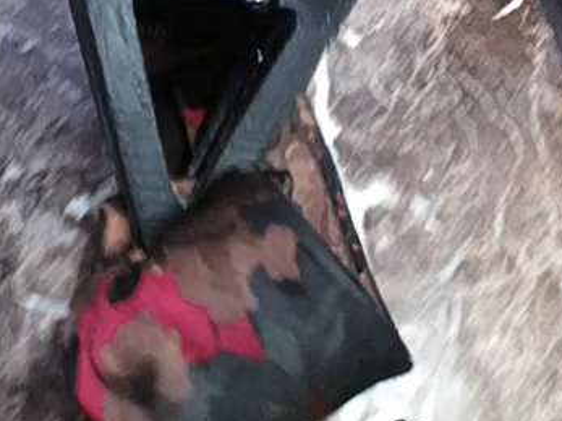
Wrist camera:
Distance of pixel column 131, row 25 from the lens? 10.5 cm.
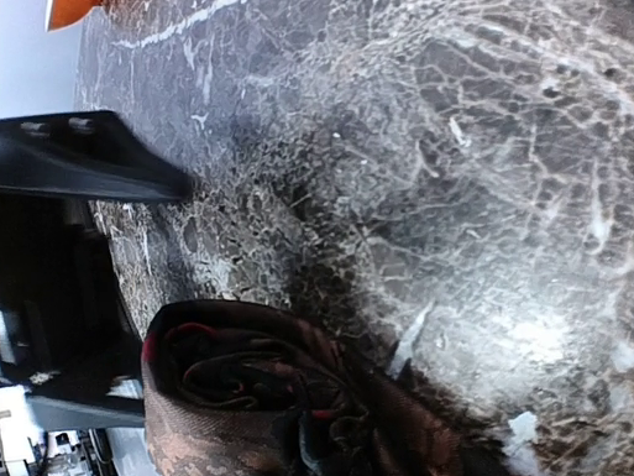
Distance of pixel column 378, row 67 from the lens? 8.9 cm.
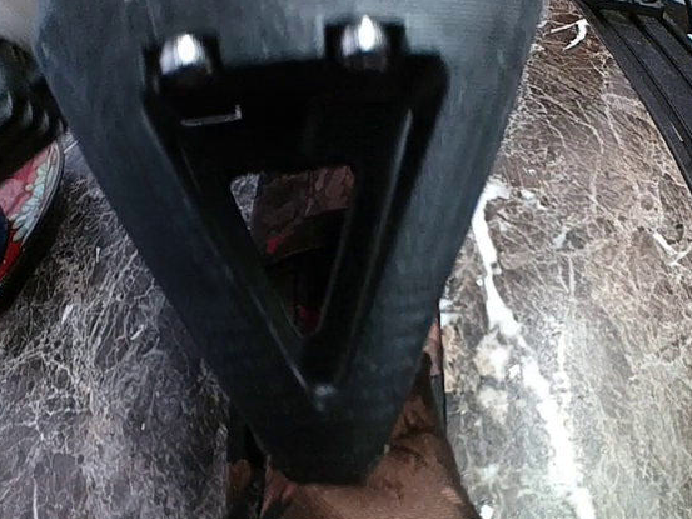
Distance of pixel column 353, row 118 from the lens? 6.1 cm.
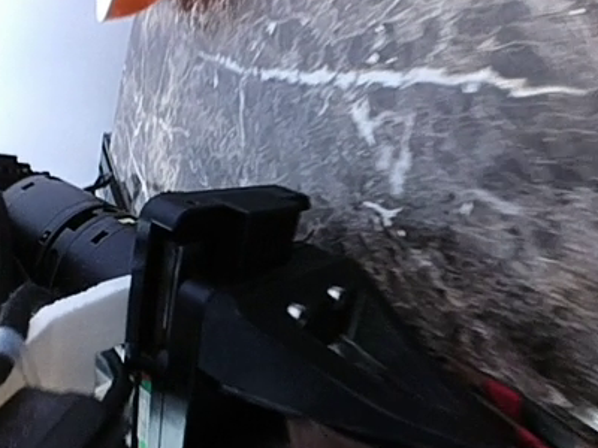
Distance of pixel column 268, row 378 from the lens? 11.4 cm.
